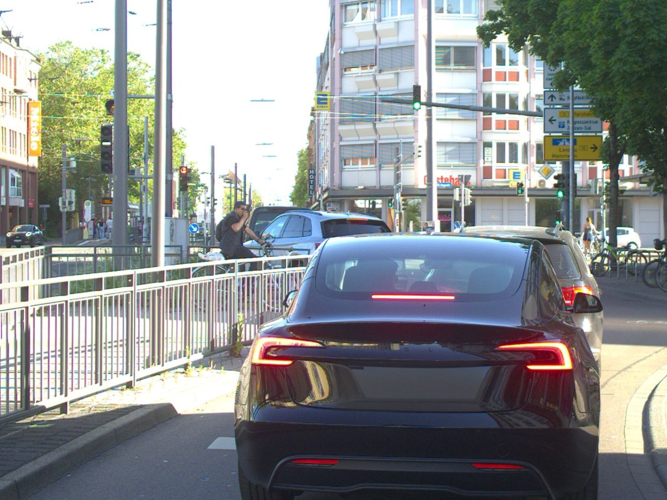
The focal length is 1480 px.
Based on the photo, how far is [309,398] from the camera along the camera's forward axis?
23.0 ft

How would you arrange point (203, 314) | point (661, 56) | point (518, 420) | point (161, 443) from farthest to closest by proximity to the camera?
point (661, 56), point (203, 314), point (161, 443), point (518, 420)

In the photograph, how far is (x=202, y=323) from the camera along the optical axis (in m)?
13.2

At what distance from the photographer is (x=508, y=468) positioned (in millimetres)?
6807

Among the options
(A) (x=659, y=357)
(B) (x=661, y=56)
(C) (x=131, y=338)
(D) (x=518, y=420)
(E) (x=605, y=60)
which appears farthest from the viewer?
(E) (x=605, y=60)

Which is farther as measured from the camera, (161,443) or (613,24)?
(613,24)

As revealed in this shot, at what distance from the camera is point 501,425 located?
707cm

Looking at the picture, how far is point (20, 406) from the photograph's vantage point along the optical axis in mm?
9567

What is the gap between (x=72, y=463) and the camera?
8.62 meters

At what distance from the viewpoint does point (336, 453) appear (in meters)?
6.85

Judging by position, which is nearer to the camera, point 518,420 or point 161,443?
point 518,420

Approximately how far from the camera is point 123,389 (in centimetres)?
1174

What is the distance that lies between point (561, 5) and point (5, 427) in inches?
1154

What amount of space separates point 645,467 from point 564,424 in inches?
107

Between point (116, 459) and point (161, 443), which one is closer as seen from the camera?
point (116, 459)

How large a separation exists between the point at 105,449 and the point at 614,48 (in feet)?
69.5

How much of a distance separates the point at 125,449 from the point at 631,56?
65.5 feet

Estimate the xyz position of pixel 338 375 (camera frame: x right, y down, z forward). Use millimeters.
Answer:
(24, 575, 6882)

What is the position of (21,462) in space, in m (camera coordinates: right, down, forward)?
(-1.78, 1.21, 8.53)

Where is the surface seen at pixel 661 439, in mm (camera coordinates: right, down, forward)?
(2296, 1318, 10380)

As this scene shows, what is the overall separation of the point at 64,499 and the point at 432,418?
2425 millimetres

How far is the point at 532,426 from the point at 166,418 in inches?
172

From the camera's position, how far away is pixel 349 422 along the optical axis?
6902 millimetres
